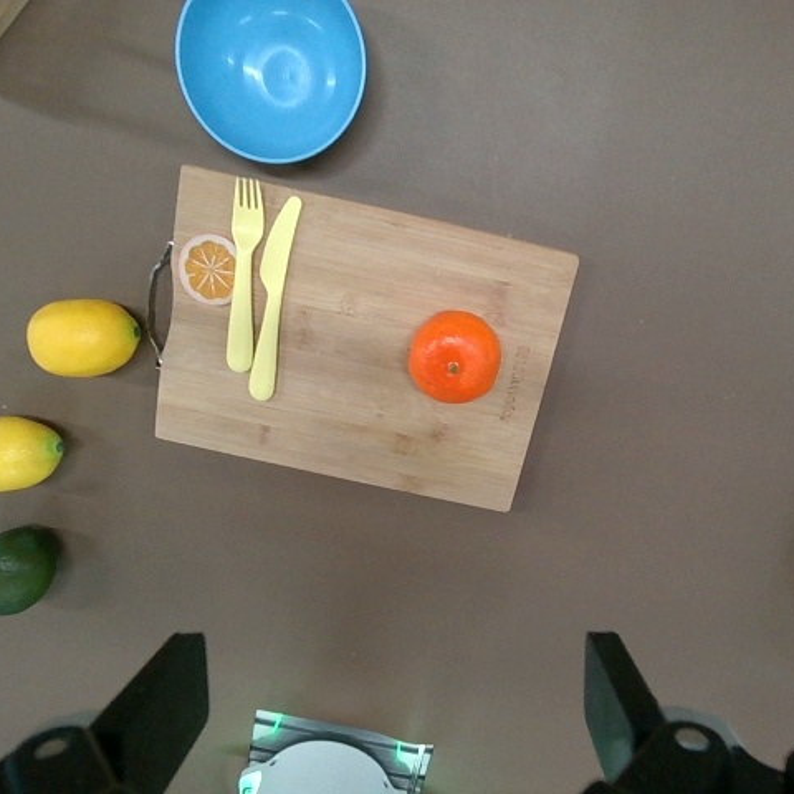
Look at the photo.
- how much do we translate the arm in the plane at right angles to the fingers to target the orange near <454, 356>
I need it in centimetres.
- Right 2.1cm, up 7.0cm.
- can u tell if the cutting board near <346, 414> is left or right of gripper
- Left.
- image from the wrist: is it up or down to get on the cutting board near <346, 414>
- Up.
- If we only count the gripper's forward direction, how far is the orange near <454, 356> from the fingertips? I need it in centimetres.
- 33.1cm.
